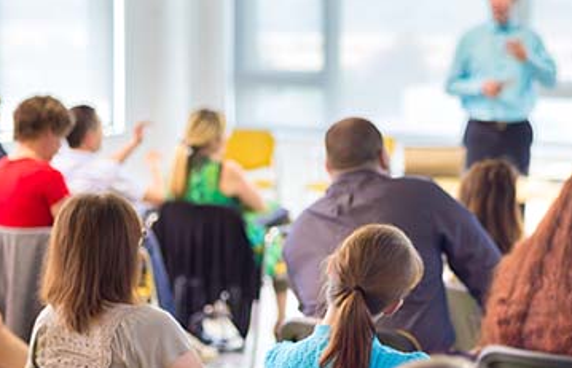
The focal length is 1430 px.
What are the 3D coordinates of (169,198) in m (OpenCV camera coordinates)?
(-0.55, 0.07, 6.79)

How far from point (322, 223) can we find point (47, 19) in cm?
698

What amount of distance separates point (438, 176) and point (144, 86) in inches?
176

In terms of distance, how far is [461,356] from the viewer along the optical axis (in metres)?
4.67

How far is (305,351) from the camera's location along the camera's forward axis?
295 centimetres

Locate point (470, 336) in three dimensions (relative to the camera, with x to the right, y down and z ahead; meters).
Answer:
(0.64, 0.53, 4.91)

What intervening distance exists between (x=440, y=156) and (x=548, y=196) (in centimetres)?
87

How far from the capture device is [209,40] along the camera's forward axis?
38.4 ft

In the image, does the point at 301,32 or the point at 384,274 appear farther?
the point at 301,32

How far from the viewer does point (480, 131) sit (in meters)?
7.97

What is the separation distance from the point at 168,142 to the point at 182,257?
5.16 metres

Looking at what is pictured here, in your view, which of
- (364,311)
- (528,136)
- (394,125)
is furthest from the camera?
(394,125)

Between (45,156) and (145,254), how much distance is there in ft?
2.65

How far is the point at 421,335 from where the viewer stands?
4571mm

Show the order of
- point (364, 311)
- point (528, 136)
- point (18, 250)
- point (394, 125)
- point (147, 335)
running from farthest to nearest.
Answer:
point (394, 125)
point (528, 136)
point (18, 250)
point (147, 335)
point (364, 311)

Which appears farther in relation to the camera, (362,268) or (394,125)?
(394,125)

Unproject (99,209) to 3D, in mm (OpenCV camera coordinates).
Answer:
(-440, 60, 3411)

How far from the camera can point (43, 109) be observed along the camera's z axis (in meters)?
5.57

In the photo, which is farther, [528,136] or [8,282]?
[528,136]

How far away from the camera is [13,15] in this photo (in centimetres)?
1091

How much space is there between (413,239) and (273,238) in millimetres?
2578

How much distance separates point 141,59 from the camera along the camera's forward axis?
11.7 metres

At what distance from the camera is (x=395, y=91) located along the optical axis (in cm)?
1102
